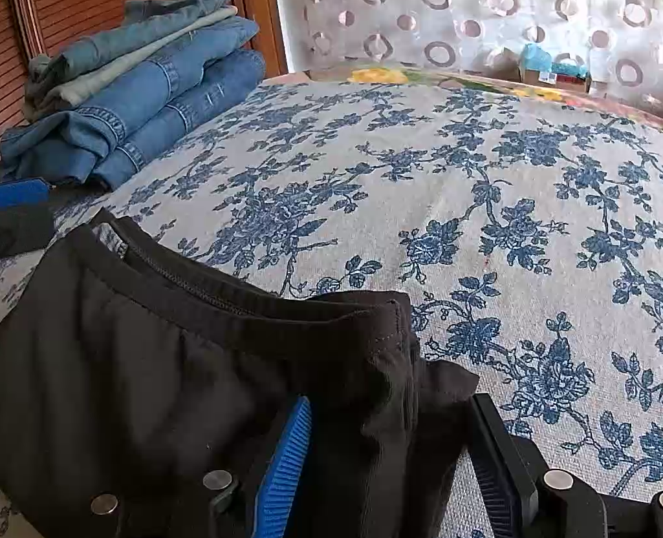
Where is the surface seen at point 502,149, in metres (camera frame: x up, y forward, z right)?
(0.095, 0.286, 0.128)

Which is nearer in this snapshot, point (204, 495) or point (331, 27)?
point (204, 495)

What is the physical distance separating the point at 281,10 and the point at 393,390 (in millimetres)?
2322

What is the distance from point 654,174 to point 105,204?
0.479 meters

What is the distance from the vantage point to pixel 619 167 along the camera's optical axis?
0.253m

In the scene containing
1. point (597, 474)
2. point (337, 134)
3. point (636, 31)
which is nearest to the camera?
point (597, 474)

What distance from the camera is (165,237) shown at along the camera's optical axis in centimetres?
27.1

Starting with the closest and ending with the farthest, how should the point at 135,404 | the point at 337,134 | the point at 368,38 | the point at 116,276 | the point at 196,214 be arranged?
the point at 135,404 → the point at 116,276 → the point at 196,214 → the point at 337,134 → the point at 368,38

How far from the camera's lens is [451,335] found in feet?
0.554

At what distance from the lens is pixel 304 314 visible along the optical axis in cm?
16.5

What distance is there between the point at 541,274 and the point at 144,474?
20.3 centimetres

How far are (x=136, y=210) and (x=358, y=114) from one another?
0.712 ft

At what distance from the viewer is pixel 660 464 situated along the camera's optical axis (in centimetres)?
10.4

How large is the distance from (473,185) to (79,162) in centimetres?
33.8

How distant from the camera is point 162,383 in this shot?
16.0 cm

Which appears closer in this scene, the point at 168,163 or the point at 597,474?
the point at 597,474

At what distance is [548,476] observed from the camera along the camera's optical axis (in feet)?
0.222

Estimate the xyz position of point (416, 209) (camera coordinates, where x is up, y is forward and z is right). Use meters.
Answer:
(0.036, 0.241, 0.050)

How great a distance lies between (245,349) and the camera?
0.167m

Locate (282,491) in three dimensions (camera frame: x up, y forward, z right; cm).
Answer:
(-5.0, 8.3, -1.3)

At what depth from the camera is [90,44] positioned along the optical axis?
298mm

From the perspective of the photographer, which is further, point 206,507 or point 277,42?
point 277,42

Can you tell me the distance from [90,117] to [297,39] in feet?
6.648
